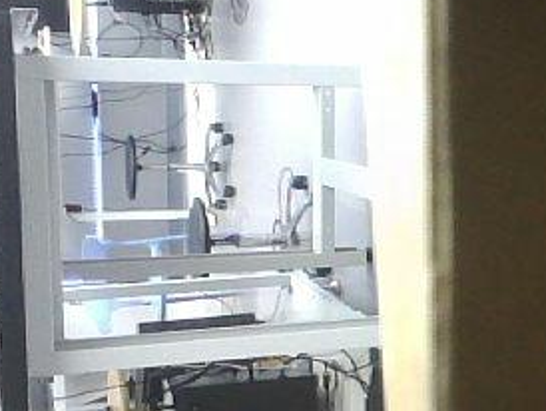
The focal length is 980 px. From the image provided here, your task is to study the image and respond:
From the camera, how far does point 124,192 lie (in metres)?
4.90

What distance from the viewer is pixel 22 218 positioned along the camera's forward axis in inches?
69.84

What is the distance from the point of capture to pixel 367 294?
9.715 ft

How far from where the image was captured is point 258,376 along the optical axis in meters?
3.02

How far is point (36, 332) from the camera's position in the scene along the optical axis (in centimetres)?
182.6

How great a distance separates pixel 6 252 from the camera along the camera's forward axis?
1.77 m

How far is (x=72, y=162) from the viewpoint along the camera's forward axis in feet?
15.94
